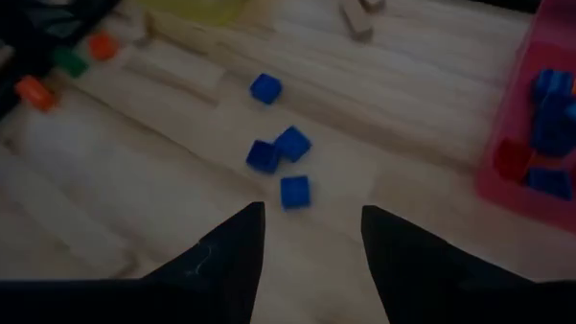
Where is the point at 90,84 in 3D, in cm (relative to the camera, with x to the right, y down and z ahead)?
(-32.6, -12.7, 50.8)

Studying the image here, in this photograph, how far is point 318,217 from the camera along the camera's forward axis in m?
0.35

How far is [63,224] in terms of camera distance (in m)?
0.41

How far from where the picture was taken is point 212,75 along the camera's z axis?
469 mm

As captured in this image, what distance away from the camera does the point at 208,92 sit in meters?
0.46

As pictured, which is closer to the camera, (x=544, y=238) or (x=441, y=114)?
(x=544, y=238)

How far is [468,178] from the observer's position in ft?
1.12

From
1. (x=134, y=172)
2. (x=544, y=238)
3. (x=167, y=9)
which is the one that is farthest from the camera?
(x=167, y=9)

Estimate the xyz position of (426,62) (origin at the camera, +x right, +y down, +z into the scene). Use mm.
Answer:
(185, -132, 413)

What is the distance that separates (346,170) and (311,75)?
15.1 centimetres

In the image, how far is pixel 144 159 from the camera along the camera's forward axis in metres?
0.43

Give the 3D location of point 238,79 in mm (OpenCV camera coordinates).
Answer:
(-73, -122, 458)

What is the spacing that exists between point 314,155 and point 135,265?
0.25 meters

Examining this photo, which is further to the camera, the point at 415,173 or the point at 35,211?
the point at 35,211

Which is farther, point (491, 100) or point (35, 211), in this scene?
point (35, 211)

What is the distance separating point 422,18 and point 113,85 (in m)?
0.48

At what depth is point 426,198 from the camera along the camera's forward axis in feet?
1.12

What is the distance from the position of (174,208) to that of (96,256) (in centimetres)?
11.2

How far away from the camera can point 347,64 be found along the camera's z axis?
434 mm

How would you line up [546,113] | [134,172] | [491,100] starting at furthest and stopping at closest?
1. [134,172]
2. [491,100]
3. [546,113]

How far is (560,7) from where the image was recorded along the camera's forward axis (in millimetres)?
351

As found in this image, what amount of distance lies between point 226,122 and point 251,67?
3.80 inches

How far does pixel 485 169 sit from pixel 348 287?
0.610ft
